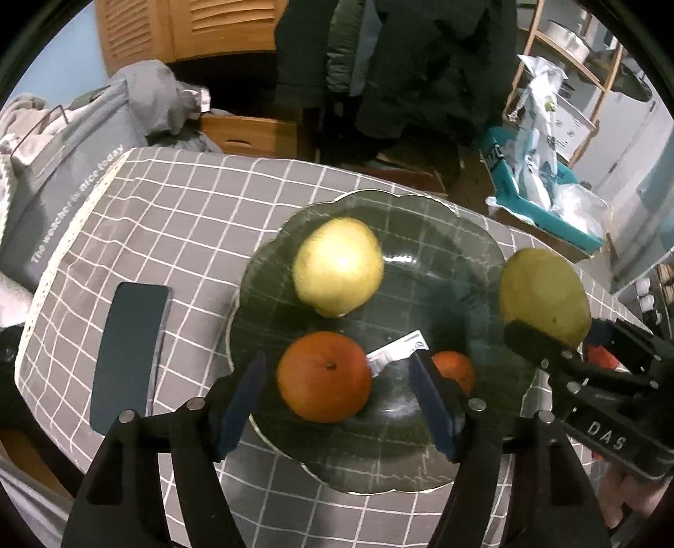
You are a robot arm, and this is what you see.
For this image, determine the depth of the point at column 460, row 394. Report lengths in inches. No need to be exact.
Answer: approx. 3 inches
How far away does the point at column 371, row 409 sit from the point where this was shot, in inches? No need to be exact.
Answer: approx. 7 inches
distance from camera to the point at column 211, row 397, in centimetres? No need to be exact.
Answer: approx. 7 centimetres
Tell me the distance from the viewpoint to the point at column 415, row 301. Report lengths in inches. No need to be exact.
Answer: approx. 9 inches
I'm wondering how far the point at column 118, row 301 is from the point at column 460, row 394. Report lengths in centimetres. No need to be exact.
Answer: approx. 29 centimetres
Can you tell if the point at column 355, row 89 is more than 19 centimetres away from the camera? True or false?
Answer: true
